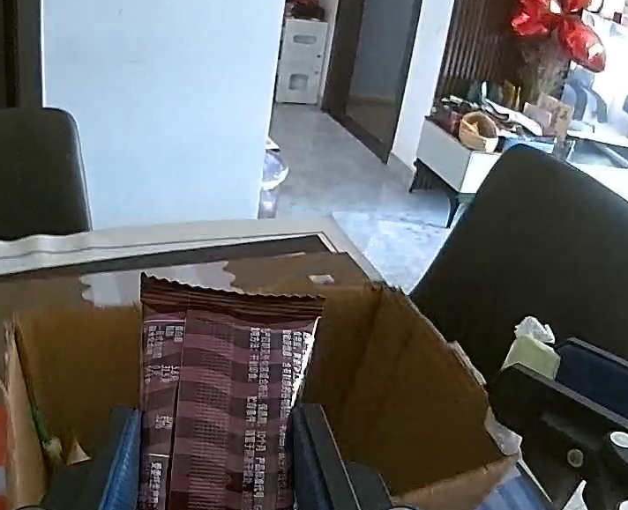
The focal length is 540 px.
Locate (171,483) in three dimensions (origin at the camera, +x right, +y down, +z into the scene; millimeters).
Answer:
(-29, 49, 106)

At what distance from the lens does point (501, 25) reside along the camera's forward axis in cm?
238.0

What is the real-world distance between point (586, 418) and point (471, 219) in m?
0.744

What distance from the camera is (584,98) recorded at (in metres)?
3.034

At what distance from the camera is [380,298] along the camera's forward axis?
0.345m

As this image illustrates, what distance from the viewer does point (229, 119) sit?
1394 mm

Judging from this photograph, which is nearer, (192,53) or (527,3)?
(192,53)

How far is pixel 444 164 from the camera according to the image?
2412mm

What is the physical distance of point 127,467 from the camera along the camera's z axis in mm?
93

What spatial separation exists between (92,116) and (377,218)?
4.783ft

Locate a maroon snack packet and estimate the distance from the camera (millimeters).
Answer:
(222, 478), 108 millimeters

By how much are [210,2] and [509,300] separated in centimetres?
95.3

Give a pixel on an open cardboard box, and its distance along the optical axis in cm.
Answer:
(407, 381), 33.2 cm

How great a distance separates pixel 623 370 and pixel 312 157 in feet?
9.168

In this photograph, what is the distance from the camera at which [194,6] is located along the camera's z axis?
3.896 ft

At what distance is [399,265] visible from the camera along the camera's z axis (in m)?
2.120

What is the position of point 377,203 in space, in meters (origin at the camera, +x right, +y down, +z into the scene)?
(0.301, -0.241, 2.552)

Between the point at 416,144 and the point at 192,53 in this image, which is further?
the point at 416,144

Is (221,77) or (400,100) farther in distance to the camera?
(400,100)
